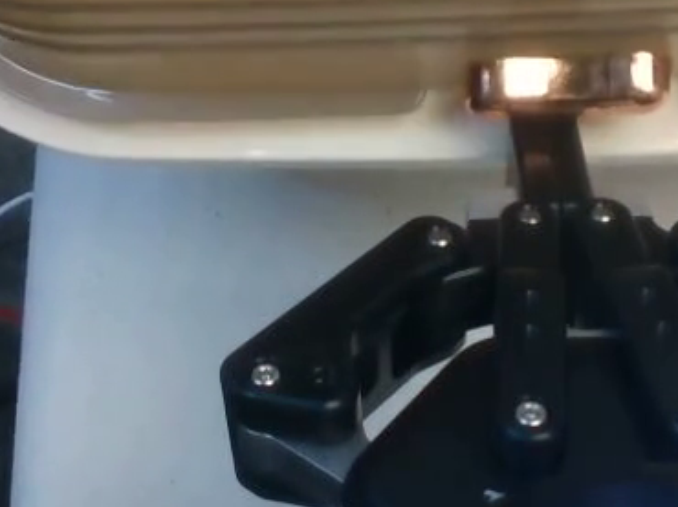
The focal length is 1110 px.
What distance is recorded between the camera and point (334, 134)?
0.237 metres

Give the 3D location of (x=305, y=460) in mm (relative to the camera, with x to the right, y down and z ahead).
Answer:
(-5, 31, 166)

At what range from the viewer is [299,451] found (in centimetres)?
16.7

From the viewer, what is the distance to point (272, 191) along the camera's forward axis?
16.67 inches

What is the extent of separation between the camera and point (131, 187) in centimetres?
43.3

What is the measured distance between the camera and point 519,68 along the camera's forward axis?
0.685 ft

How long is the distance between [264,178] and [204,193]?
24 mm

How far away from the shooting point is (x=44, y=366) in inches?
17.31

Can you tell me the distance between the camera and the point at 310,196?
42.1 centimetres

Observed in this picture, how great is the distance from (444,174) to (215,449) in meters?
0.136

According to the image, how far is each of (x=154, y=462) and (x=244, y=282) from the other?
78mm

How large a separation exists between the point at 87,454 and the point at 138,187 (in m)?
0.106

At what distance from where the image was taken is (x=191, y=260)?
42.9cm

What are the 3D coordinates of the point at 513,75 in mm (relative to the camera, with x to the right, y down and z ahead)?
(33, -33, 209)

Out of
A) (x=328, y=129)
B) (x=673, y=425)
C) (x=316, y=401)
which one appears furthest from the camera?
(x=328, y=129)

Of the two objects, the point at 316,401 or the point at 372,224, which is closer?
the point at 316,401

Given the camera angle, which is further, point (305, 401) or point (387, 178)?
point (387, 178)

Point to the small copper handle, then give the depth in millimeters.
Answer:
(565,79), 208 millimeters
